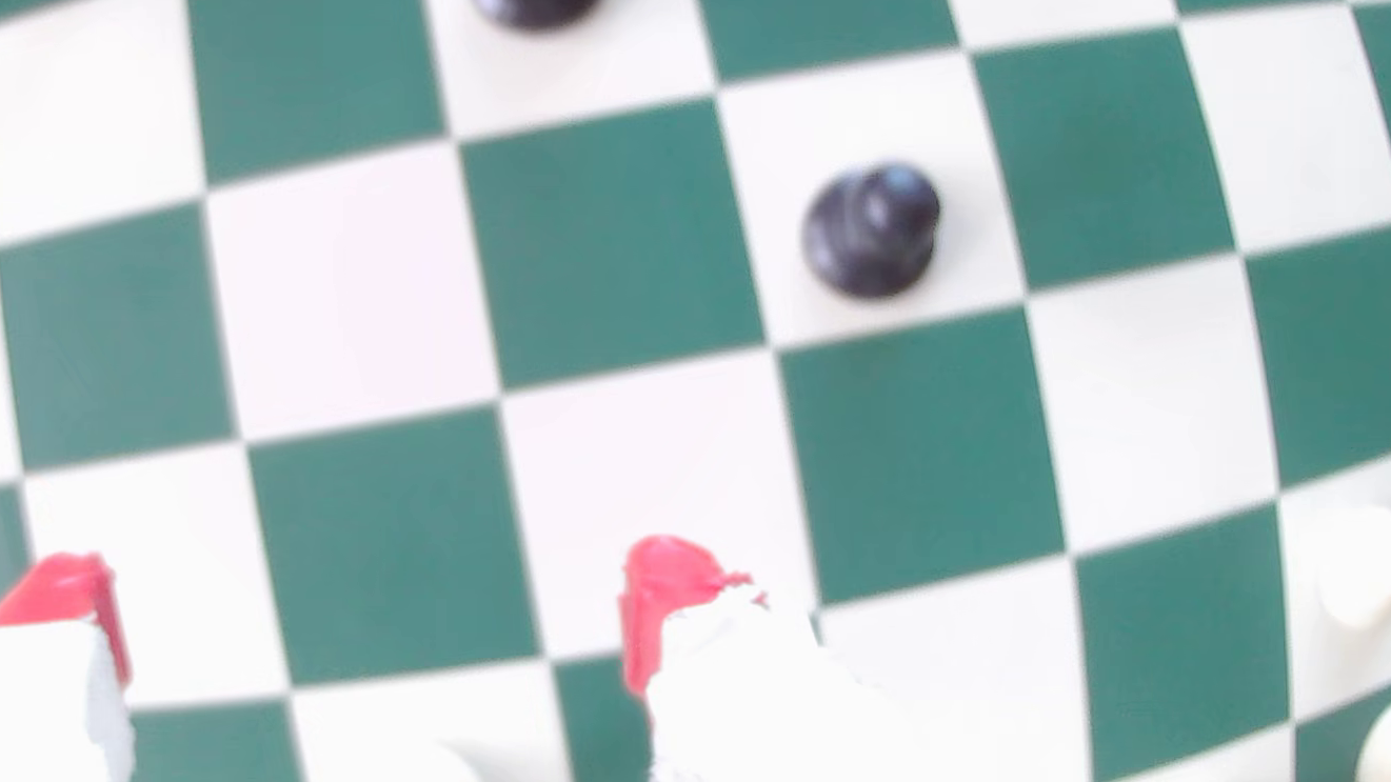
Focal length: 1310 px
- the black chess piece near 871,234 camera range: 15 centimetres
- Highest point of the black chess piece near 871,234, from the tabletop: 3 centimetres
